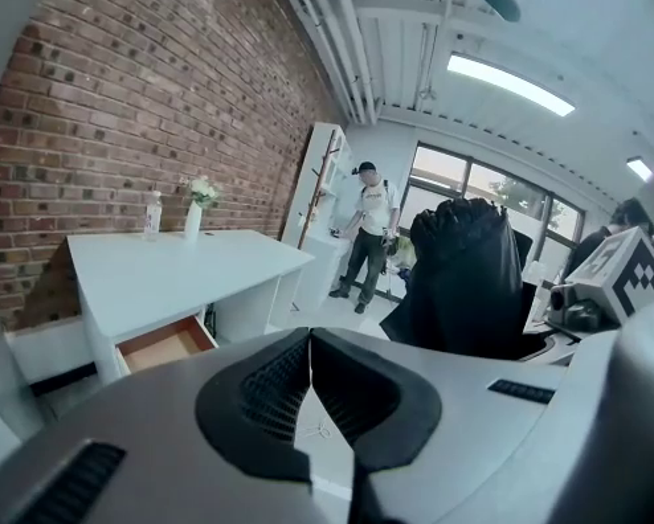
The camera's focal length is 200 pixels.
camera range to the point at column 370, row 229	2.305 m
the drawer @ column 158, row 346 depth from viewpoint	0.510 m
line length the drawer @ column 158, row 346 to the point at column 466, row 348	0.778 m
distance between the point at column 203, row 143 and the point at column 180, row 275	0.735 m
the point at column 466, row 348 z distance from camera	0.154 m
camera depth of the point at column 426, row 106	2.144 m
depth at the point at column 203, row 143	0.819 m
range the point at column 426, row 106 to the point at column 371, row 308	2.866 m
